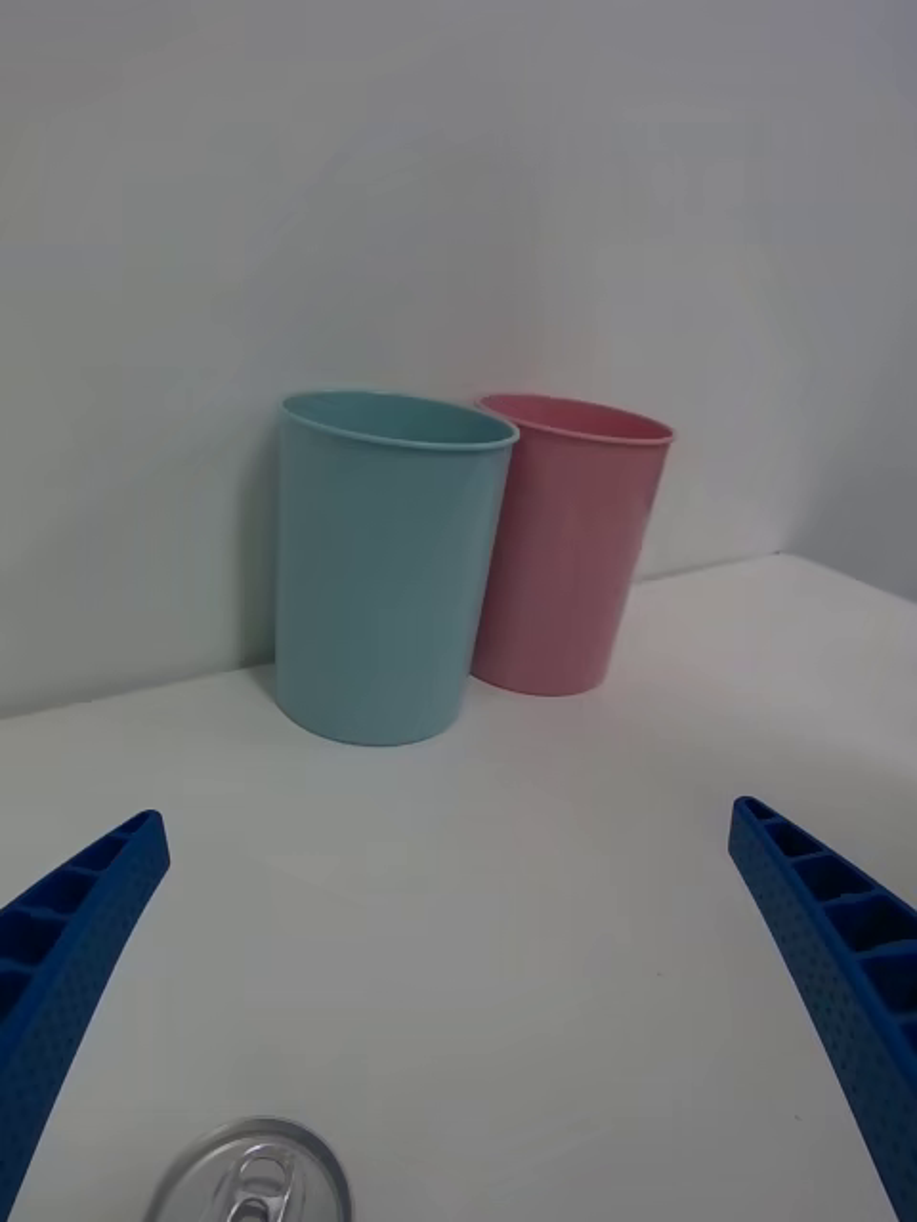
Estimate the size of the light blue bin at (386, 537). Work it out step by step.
Actual size: about 26.6 cm
Opposite edges: (391, 744), (399, 397)
Size in pixels = sqrt((399 - 391)^2 + (744 - 397)^2) = 347 px
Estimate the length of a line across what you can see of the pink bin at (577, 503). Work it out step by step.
Actual size: about 26.6 cm
Opposite edges: (567, 693), (577, 401)
Size in pixels = sqrt((577 - 567)^2 + (693 - 401)^2) = 292 px
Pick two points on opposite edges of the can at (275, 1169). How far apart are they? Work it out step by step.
Actual size: about 4.4 cm
Opposite edges: (169, 1169), (341, 1169)
Size in pixels = 341 - 169 = 172 px
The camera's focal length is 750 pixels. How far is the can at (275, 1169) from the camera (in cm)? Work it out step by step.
Distance from the camera = focal length * actual size / size in pixels = 750 * 4.4 / 172 = 19.2 cm
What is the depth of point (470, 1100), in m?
0.31
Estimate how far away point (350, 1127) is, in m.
0.30
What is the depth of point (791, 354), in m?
0.89
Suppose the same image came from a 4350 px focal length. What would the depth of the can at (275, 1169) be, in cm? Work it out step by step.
Distance from the camera = focal length * actual size / size in pixels = 4350 * 4.4 / 172 = 111.3 cm
